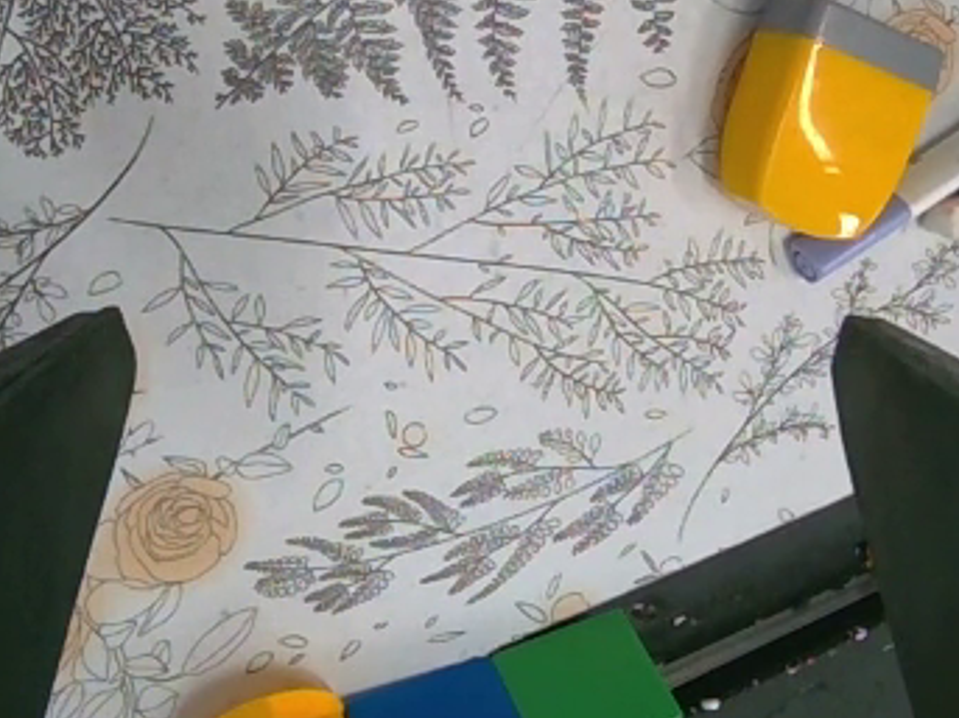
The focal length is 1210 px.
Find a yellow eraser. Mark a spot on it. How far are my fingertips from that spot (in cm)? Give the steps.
Where the fingertips would meet: at (476, 344), depth ≈ 14.9 cm
Yellow eraser: at (831, 96), depth ≈ 27.6 cm
Forward = object depth - fingertip depth = 27.6 - 14.9 = 12.7 cm
Right of the fingertips ≈ 8.0 cm
Down from the fingertips ≈ -4.1 cm
Straight-line distance = √(forward² + right² + down²) = √(12.7² + 8.0² + (-4.1)²) = 15.6 cm
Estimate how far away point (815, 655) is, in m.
0.337
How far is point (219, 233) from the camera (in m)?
0.254
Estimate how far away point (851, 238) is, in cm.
30.1
